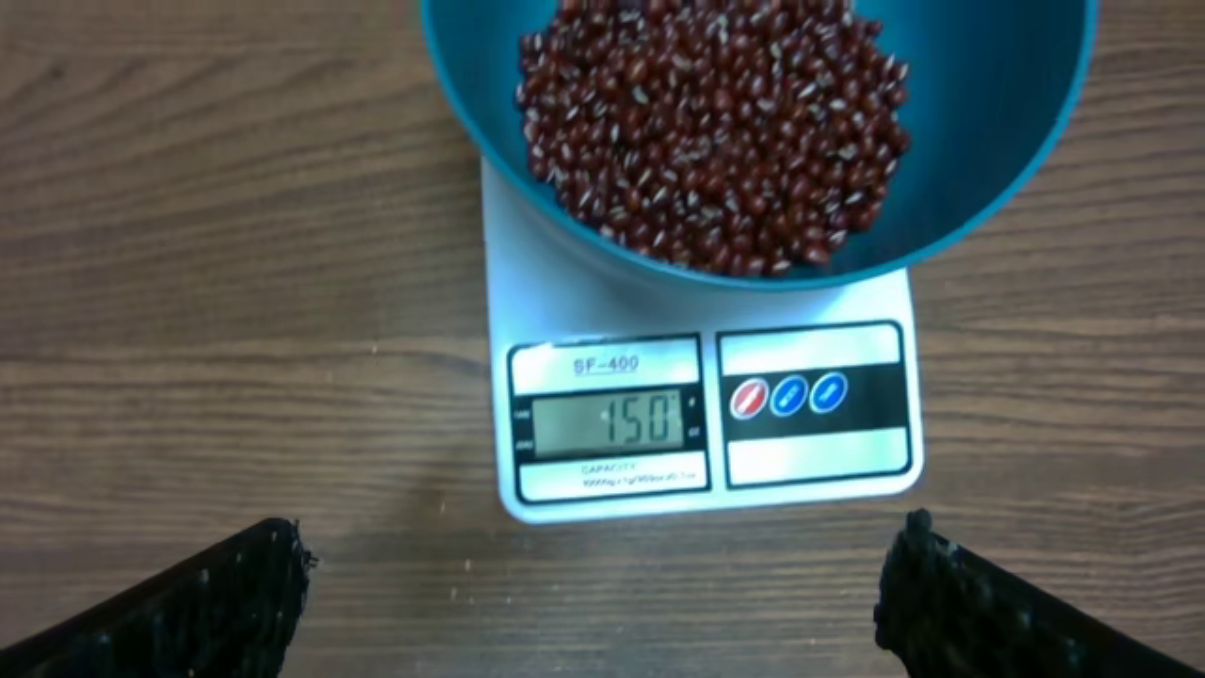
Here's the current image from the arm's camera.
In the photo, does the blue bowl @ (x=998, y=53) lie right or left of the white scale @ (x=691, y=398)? right
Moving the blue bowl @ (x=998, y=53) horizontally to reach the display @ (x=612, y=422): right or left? left
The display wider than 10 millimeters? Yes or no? yes
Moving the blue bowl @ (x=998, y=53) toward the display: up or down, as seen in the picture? down
